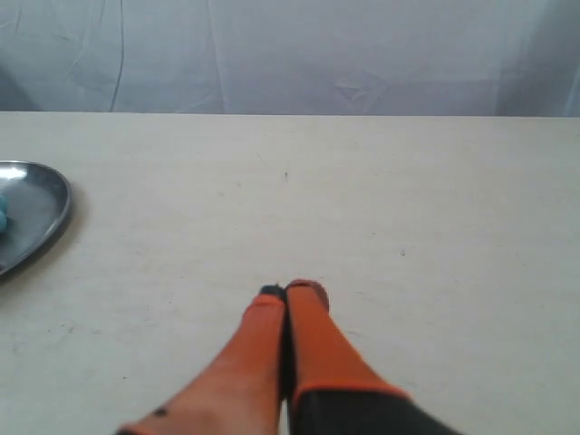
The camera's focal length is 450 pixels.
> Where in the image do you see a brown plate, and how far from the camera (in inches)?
I can't spot any brown plate.
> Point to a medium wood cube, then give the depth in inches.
I'd need a view that shows the medium wood cube, and this one doesn't.
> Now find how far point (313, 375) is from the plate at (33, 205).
20.2 inches
